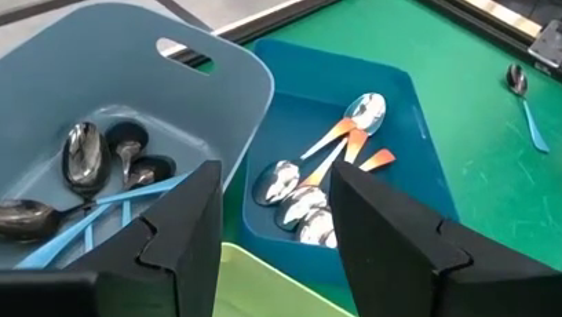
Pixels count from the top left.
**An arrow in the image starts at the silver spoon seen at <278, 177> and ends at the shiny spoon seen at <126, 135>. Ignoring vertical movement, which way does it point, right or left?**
Left.

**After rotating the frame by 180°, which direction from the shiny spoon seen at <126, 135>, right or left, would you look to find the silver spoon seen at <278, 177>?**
Left.

